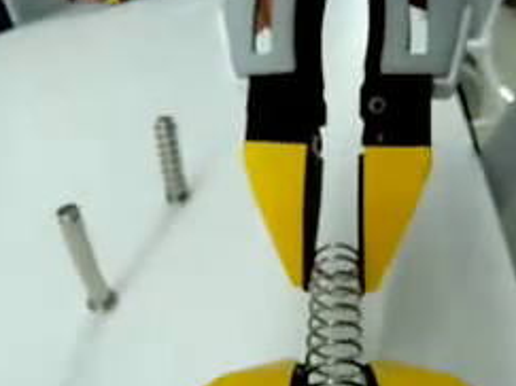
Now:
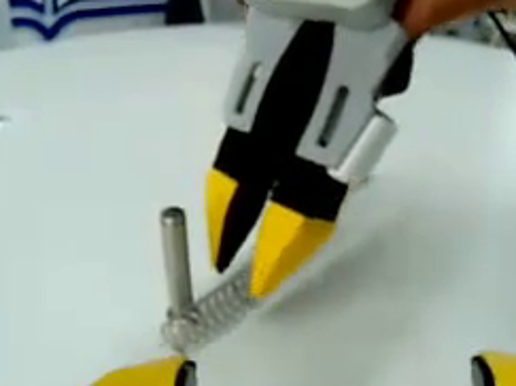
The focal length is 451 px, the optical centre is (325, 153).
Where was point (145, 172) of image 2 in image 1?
out of view
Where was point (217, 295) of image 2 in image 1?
out of view
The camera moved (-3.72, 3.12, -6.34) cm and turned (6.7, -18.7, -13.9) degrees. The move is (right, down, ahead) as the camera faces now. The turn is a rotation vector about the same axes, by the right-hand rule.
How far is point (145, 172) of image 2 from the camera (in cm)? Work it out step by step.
In image 1: out of view, so can't triangulate
Depth by eye ≈ 34.4 cm
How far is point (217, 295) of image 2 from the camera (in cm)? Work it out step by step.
In image 1: out of view, so can't triangulate
Depth by eye ≈ 20.9 cm
